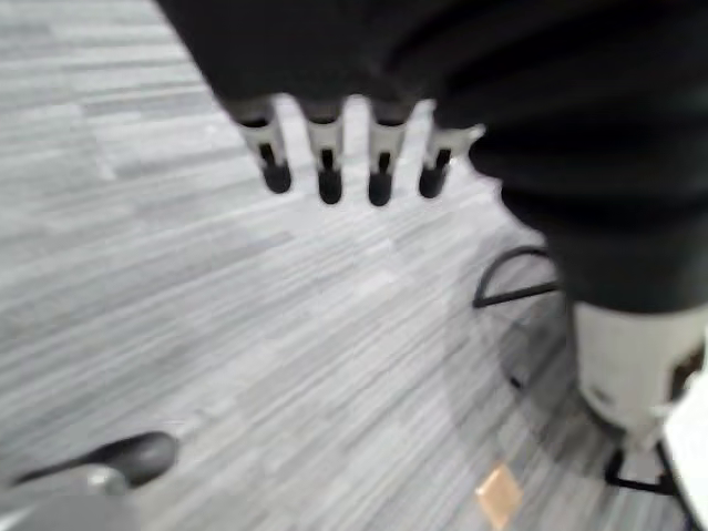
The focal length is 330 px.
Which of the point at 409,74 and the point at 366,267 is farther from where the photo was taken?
the point at 366,267

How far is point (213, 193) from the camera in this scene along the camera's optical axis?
1.914ft

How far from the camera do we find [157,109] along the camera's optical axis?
0.574 meters

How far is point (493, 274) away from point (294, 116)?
666 millimetres

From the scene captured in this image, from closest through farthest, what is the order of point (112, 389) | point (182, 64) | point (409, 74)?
point (409, 74), point (112, 389), point (182, 64)

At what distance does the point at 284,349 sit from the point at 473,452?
1.586 feet

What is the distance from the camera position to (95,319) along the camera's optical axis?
0.450m

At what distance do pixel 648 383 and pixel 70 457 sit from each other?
1.781 feet

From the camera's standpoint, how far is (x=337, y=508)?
534mm

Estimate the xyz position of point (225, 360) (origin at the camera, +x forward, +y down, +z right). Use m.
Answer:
(0.515, 0.146, -0.197)

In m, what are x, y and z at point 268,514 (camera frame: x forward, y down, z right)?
(0.483, 0.365, -0.124)

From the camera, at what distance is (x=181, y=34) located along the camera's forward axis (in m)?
0.066

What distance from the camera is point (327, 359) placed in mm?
603

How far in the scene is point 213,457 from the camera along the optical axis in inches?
18.47

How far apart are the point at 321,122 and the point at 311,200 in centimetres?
57.6

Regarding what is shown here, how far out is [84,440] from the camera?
40.1 centimetres

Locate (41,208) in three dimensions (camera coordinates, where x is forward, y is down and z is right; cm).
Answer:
(45.8, -7.5, -41.7)

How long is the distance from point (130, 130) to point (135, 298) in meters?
0.270

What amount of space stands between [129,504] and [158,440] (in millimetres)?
73

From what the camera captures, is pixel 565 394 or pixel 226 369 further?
pixel 565 394

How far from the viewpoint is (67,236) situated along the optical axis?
46.3 cm

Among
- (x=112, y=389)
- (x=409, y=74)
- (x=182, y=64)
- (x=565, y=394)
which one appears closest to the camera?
(x=409, y=74)

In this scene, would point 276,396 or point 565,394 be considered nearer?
point 276,396
